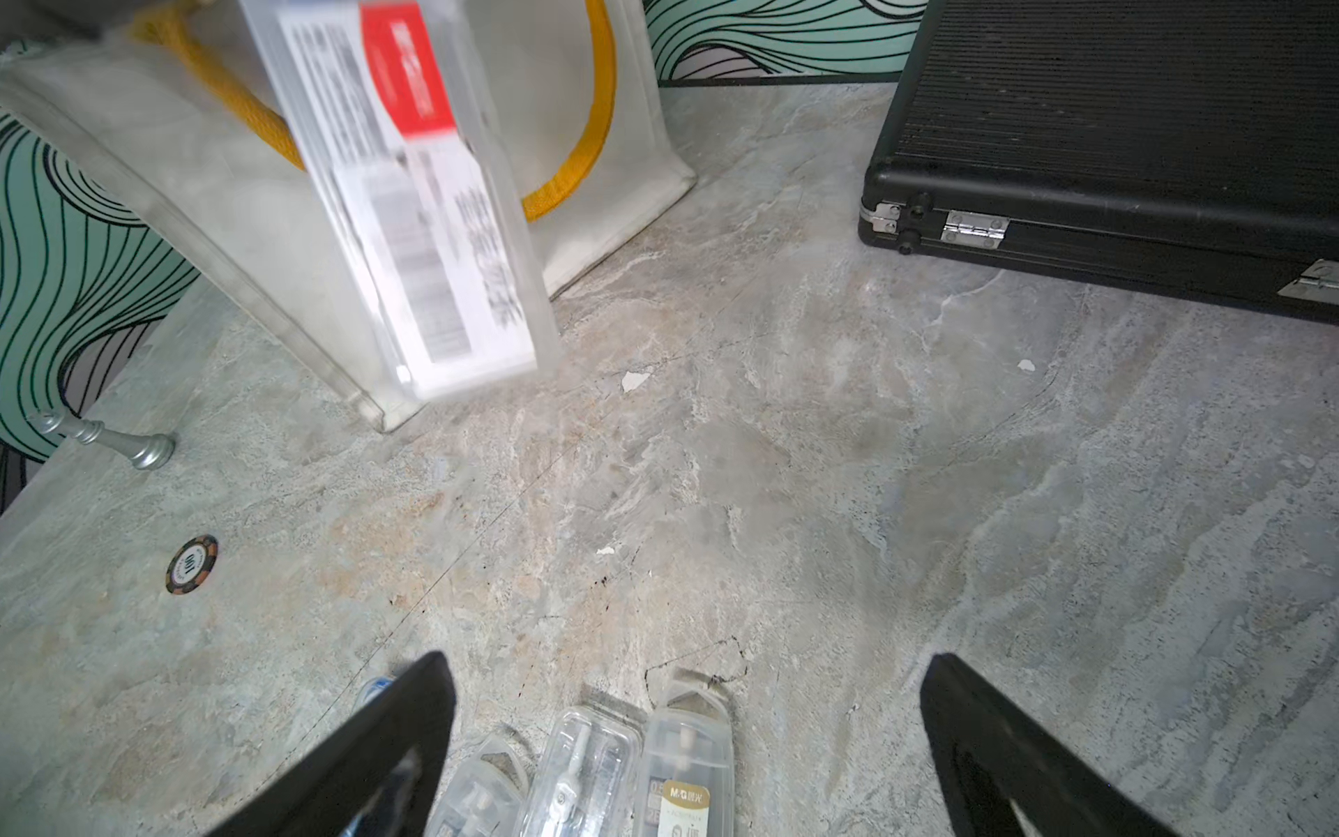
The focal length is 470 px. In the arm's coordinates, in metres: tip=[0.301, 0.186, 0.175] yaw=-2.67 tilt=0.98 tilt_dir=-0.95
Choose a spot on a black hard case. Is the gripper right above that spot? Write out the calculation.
Black hard case: pixel (1137, 126)
Going straight down, the gripper lands at: (754, 687)
Offset right in the picture ≈ 0.233 m
Offset up in the picture ≈ 0.254 m
Picture right, in the arm's axes = (cos(yaw), sin(yaw)) = (cos(-2.67), sin(-2.67)) = (-0.891, -0.454)
Picture up, in the arm's axes = (-sin(yaw), cos(yaw)) = (0.454, -0.891)
Move = offset right × picture right + offset up × picture up = 0.233 × (-0.891, -0.454) + 0.254 × (0.454, -0.891) = (-0.092, -0.332) m
Target = tip + move = (0.301, 0.186) + (-0.092, -0.332) = (0.209, -0.146) m
Distance to move = √((-0.092)² + (-0.332)²) = 0.345 m
Lined up (within 0.02 m)? 0.345 ≥ 0.02, so no
